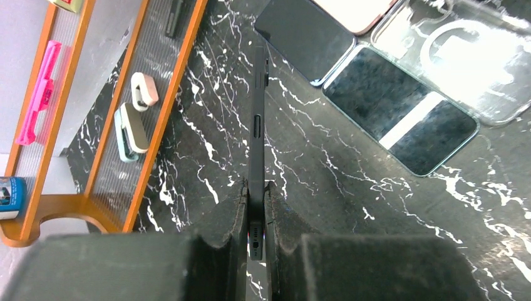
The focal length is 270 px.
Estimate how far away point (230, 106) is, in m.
0.404
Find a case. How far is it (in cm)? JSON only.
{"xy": [458, 44], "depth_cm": 25.2}
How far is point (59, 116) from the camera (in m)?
0.367
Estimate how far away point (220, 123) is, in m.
0.410
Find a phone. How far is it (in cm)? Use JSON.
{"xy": [408, 117], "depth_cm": 26.6}
